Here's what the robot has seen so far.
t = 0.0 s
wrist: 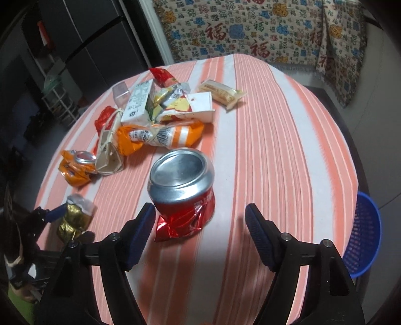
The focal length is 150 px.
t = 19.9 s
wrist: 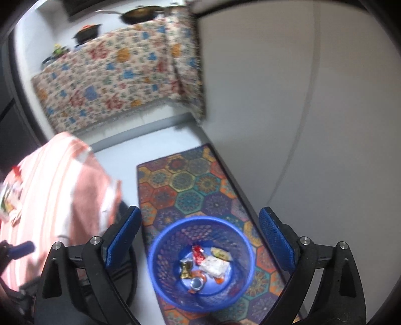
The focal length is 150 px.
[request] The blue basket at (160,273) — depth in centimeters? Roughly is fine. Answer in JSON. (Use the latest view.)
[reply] {"answer_cm": 32}
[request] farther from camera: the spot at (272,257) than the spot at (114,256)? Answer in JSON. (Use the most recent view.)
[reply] {"answer": true}
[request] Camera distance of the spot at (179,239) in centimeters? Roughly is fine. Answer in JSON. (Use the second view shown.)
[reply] {"answer_cm": 40}
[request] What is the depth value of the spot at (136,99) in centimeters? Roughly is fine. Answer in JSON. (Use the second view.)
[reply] {"answer_cm": 81}
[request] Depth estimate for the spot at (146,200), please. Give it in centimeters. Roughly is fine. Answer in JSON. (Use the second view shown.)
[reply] {"answer_cm": 70}
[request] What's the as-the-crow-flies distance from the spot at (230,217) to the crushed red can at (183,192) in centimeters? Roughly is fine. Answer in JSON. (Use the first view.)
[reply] {"answer_cm": 6}
